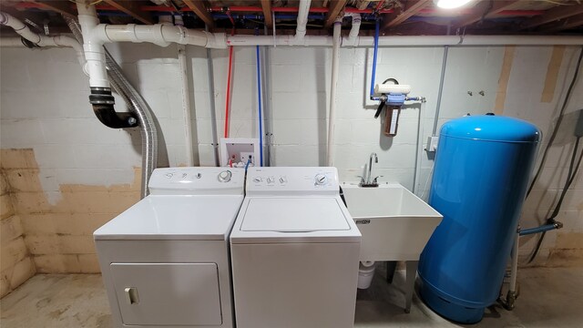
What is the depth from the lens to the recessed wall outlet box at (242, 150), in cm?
191.9
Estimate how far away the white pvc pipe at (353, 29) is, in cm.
160.2
